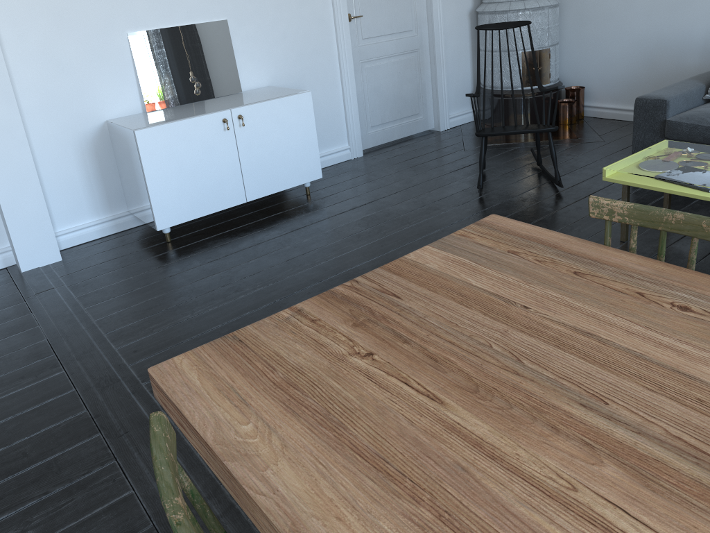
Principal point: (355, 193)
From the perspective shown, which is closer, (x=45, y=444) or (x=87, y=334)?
(x=45, y=444)

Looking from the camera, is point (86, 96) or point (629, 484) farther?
point (86, 96)

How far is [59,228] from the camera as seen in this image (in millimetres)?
3825

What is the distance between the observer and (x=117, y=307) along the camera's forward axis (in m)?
3.02

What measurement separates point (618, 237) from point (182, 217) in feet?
8.11

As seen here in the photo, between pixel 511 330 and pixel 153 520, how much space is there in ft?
4.04

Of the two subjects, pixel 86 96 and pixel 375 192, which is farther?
pixel 375 192

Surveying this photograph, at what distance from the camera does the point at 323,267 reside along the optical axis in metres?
3.19

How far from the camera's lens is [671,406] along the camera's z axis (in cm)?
94

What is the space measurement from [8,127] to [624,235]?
10.9ft

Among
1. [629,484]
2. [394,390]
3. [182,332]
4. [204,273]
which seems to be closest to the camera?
[629,484]

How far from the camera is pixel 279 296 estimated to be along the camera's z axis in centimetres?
294

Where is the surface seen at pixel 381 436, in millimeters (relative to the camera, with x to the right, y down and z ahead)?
(41, 376, 945)

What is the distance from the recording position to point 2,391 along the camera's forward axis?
2.44 metres

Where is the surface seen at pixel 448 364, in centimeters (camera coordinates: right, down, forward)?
(17, 31, 111)

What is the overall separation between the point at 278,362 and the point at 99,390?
153 centimetres

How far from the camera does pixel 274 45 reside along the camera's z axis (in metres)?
4.49

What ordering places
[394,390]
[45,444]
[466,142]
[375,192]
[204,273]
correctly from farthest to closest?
1. [466,142]
2. [375,192]
3. [204,273]
4. [45,444]
5. [394,390]

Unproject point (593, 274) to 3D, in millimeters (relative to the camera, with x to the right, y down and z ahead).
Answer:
(529, 179, 1352)

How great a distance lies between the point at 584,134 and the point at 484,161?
1554mm

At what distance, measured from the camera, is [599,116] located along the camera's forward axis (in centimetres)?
551

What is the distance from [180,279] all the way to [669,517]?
2817mm

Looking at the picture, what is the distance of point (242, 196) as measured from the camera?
393cm
